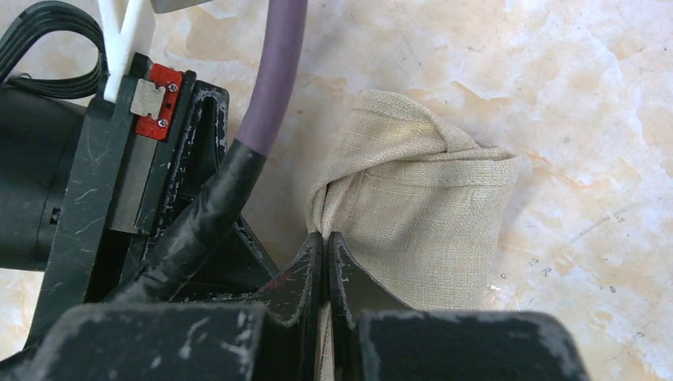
> Is it more than 71 mm from the camera to point column 632, row 134?
[A] Yes
[B] No
A
> Looking at this photo, what's the depth of point column 164, row 330?
[A] 33 mm
[B] 16 mm
A
> Which one's nearer, point column 507, row 189 or point column 256, row 57?
[A] point column 507, row 189
[B] point column 256, row 57
A
> Measure point column 171, row 18 to point column 411, row 355, straight line.
[A] 223 mm
[B] 318 mm
[C] 452 mm
[D] 642 mm
A
> Tell which is farther away: point column 411, row 355 or point column 171, row 18.
[A] point column 171, row 18
[B] point column 411, row 355
A
> distance from point column 164, row 330 to point column 332, row 18?
[A] 179 mm
[B] 302 mm
[C] 106 mm
A
> How far would I have to move to get from point column 256, row 57 to point column 632, row 134 in a straight line?
[A] 93 mm
[B] 131 mm
[C] 186 mm
[D] 263 mm
C
> Let me know whether point column 332, row 18 is farther from the camera than 300 mm.
[A] No
[B] Yes
A
